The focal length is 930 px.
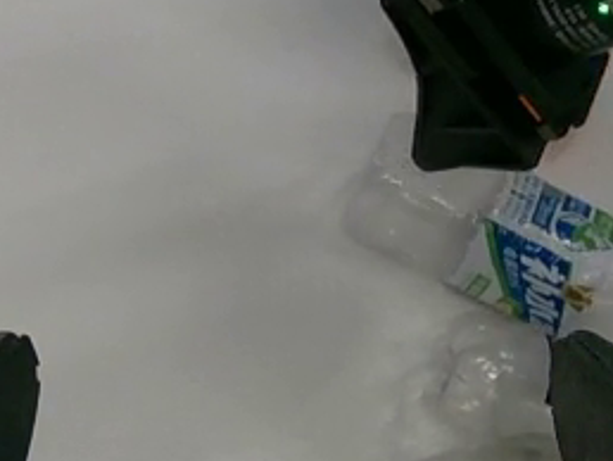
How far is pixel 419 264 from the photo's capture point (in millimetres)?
522

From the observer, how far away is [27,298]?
0.454m

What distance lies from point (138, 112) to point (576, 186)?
274 millimetres

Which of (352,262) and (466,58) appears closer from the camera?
(466,58)

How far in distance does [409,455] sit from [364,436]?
24 mm

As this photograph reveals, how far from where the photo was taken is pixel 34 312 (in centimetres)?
45.1

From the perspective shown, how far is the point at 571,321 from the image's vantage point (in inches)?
18.69

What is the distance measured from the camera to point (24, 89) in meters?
0.521

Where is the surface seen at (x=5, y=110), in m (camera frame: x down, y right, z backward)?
(-0.065, -0.163, -0.510)

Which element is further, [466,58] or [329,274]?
[329,274]

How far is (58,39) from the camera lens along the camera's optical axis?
1.792ft

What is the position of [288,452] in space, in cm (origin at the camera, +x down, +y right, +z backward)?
(10.6, -0.8, -44.4)

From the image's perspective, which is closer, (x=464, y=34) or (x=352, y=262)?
(x=464, y=34)

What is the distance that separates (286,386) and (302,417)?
18mm

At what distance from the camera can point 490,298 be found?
498 mm

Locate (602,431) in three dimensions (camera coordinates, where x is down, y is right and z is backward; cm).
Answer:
(2.7, 3.9, -12.2)

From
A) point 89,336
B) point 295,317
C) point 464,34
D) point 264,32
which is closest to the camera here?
point 464,34

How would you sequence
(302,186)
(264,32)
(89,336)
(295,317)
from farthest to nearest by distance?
1. (264,32)
2. (302,186)
3. (295,317)
4. (89,336)

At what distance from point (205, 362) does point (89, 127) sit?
0.152 m

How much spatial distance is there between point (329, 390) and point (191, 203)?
12.7 cm

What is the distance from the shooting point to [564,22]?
1.127 ft

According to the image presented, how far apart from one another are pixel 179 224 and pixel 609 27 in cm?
25.0

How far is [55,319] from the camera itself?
45.1 cm
